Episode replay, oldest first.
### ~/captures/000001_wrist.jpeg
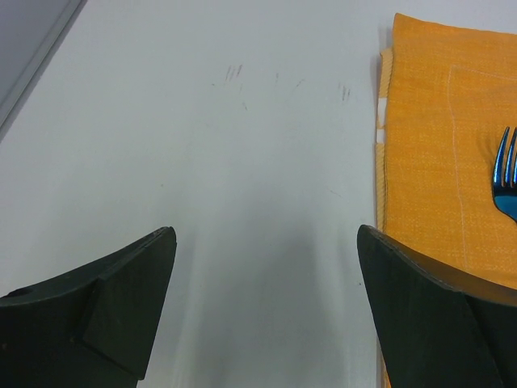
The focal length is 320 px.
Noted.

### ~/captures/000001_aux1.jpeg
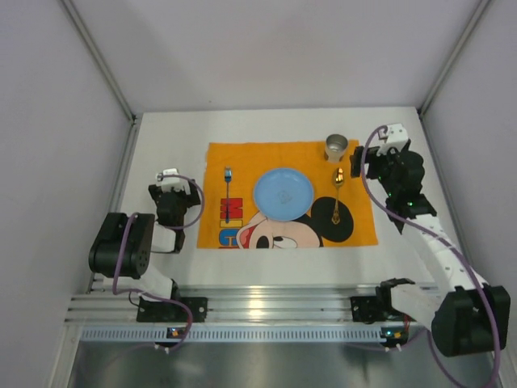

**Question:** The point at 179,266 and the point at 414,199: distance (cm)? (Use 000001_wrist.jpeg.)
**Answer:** 15.5

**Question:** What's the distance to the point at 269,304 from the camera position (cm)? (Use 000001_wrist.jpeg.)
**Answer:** 18.0

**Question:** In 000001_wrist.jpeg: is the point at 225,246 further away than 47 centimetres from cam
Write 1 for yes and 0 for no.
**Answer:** 0

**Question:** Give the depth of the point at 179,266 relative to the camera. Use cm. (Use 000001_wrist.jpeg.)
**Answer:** 19.1

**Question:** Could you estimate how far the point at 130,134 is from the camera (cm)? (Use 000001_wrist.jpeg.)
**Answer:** 23.6

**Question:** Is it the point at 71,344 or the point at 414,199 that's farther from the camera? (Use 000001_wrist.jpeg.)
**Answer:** point at 414,199

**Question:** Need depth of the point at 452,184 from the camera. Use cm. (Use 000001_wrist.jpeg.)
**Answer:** 20.7

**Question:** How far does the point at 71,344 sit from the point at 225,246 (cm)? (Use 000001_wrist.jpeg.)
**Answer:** 12.5

